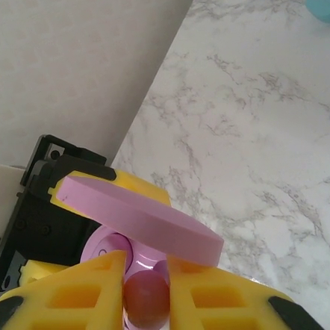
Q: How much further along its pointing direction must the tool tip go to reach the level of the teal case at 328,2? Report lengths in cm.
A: Only counting the approach direction, the teal case at 328,2 is forward of the fingertip plane by 36.7 cm.
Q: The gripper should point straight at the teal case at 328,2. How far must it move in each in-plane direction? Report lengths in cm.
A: Aiming the tool tip at the teal case at 328,2 without moving forward requires 23.8 cm right and 8.3 cm up.
